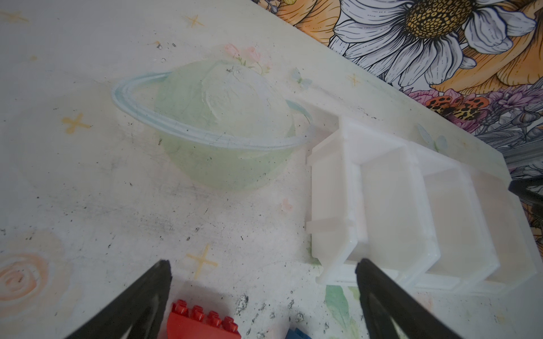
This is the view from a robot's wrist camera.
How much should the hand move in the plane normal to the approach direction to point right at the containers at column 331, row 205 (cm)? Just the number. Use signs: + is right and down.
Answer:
[7.5, 4.8]
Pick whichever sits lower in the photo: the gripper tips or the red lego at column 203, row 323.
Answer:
the red lego at column 203, row 323
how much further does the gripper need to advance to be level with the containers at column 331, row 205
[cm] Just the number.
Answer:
11.0
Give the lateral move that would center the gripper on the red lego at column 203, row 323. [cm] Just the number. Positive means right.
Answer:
-5.2
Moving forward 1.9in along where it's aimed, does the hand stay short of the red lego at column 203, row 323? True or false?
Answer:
false
